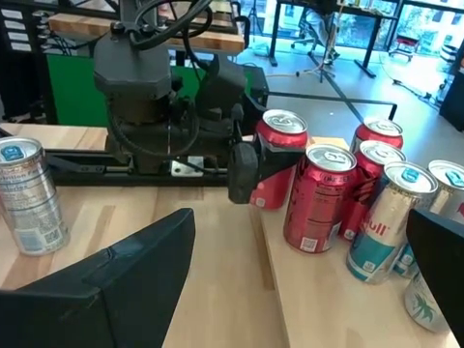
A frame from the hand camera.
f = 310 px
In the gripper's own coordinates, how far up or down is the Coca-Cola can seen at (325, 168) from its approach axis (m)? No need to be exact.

down 0.05 m

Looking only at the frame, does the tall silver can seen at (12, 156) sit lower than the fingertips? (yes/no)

no

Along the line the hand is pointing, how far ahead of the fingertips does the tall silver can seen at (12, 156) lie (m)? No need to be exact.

0.20 m

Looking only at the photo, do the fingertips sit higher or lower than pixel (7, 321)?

higher

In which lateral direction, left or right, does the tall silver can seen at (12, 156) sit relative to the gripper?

left

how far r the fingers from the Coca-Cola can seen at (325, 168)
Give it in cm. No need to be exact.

21 cm

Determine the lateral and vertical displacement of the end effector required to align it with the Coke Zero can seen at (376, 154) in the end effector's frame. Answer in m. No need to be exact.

right 0.10 m; down 0.05 m

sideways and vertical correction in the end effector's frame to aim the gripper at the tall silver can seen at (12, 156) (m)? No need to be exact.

left 0.28 m; down 0.04 m

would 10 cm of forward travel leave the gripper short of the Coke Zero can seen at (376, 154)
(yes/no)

yes

